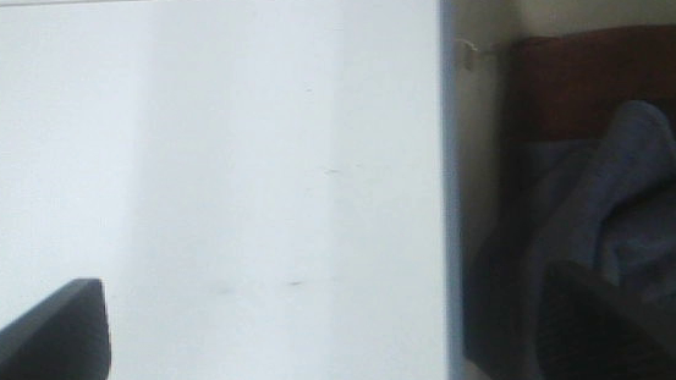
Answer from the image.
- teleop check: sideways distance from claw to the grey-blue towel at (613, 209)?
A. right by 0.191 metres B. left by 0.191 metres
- A
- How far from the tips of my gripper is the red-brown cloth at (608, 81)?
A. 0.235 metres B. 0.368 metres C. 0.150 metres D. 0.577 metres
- B
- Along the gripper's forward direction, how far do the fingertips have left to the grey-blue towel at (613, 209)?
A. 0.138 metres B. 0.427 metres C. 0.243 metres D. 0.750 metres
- C
